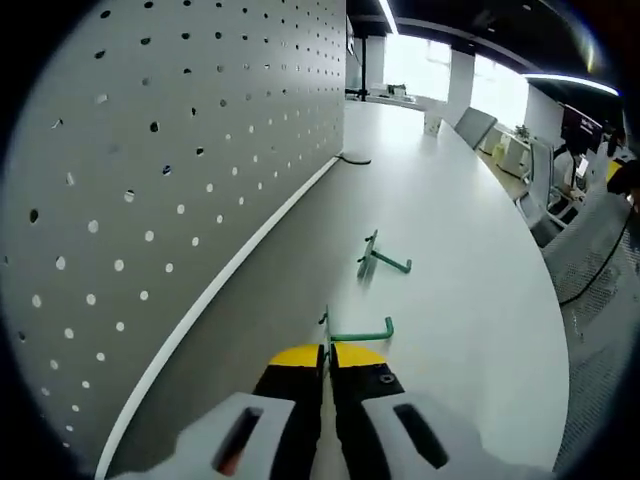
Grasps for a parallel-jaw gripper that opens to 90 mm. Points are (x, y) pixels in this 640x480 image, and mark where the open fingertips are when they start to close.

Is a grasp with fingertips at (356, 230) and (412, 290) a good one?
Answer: No

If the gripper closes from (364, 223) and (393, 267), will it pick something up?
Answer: No

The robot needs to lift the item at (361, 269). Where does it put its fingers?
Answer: [[358, 234], [384, 281]]

